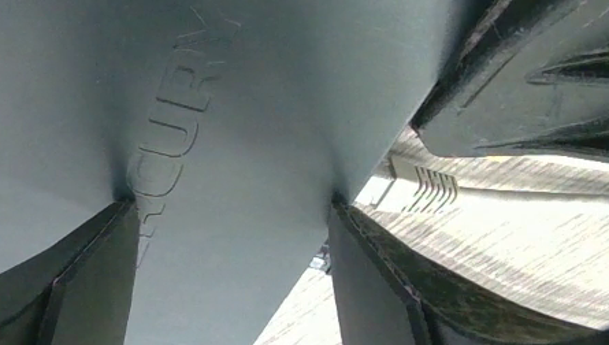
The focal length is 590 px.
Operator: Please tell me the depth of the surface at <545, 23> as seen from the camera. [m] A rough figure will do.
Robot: Approx. 0.10m
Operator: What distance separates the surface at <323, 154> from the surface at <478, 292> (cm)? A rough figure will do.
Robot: Approx. 6cm
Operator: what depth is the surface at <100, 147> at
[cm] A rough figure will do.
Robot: Approx. 13cm
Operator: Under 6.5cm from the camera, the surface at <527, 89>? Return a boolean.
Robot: False
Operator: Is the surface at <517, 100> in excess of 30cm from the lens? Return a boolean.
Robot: False
